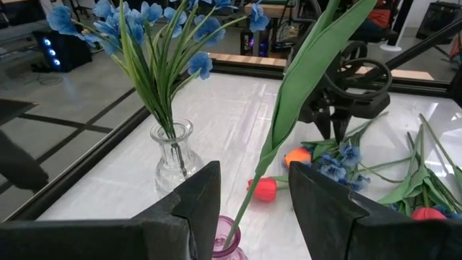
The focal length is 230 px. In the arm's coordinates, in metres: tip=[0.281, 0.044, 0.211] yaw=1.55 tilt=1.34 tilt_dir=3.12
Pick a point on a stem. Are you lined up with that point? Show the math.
Stem: pixel (384, 178)
Going straight down, the gripper lands: below the picture
Offset right in the picture ~ 0.245 m
Offset up in the picture ~ 0.202 m
Picture right, in the arm's axes = (cos(yaw), sin(yaw)) = (cos(1.55), sin(1.55)) = (0.021, 1.000)
Picture up, in the arm's axes = (-sin(yaw), cos(yaw)) = (-1.000, 0.021)
Move = offset right * picture right + offset up * picture up = 0.245 * (0.021, 1.000) + 0.202 * (-1.000, 0.021) = (-0.197, 0.249) m
Goal = tip + move = (0.281, 0.044) + (-0.197, 0.249) = (0.084, 0.293) m
Distance to move = sqrt((-0.197)**2 + 0.249**2) = 0.318 m
Lined up (within 0.02 m)? 0.318 >= 0.02, so no
